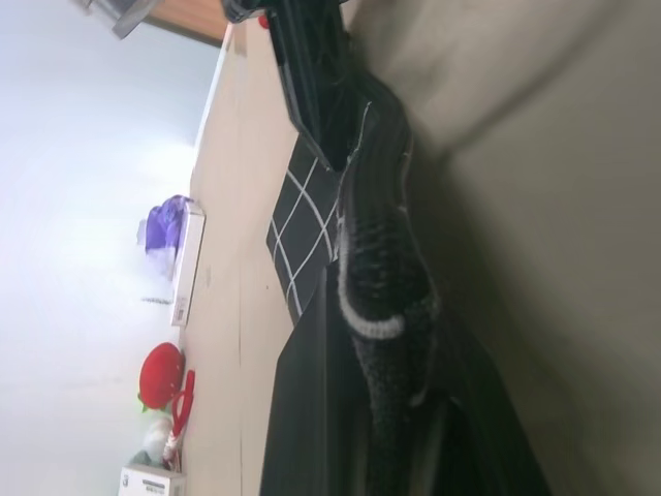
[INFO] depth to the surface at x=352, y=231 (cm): 6.3
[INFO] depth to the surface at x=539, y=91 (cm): 9.9
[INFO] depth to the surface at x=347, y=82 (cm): 16.4
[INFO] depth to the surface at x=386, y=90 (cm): 16.0
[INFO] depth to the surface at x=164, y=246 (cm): 67.9
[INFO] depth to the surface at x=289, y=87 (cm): 16.4
